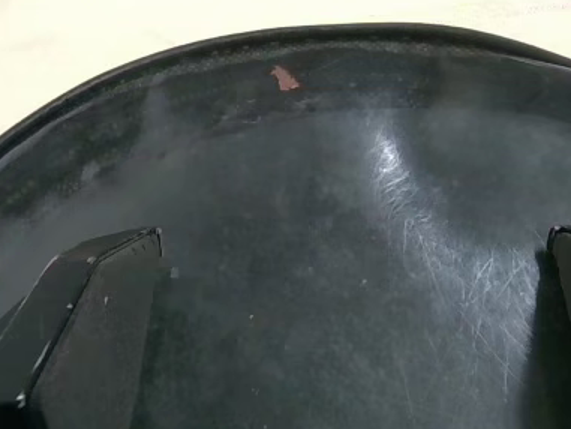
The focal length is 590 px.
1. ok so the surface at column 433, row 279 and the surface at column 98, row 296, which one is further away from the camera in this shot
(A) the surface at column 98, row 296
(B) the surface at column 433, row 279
(B) the surface at column 433, row 279
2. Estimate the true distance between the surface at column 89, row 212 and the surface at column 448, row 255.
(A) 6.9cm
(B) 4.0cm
(A) 6.9cm
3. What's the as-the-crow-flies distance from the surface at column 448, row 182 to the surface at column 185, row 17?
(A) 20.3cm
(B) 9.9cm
(B) 9.9cm
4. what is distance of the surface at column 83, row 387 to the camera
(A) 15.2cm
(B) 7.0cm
(B) 7.0cm
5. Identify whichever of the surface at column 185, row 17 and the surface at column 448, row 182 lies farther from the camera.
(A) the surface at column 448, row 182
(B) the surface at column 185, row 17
(B) the surface at column 185, row 17
